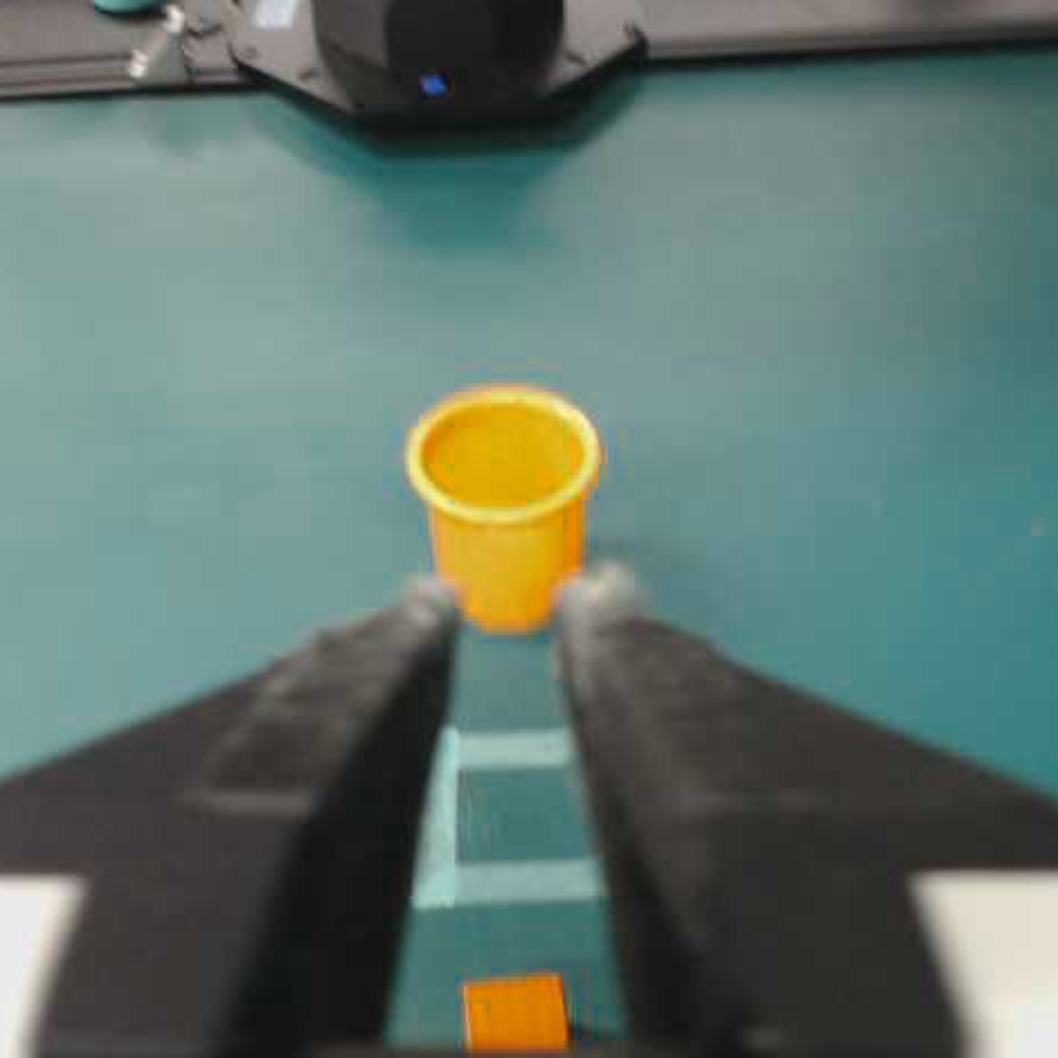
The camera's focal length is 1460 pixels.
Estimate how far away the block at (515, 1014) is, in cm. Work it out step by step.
Actual size ≈ 2.5 cm
Opposite edges: (465, 1017), (566, 1012)
Size in pixels = √((566 − 465)² + (1017 − 1012)²) = 101 px
Depth = focal length × actual size / size in pixels = 1460 × 2.5 / 101 = 36.1 cm
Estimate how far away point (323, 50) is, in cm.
68.1
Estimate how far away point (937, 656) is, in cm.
46.7
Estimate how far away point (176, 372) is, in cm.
57.1
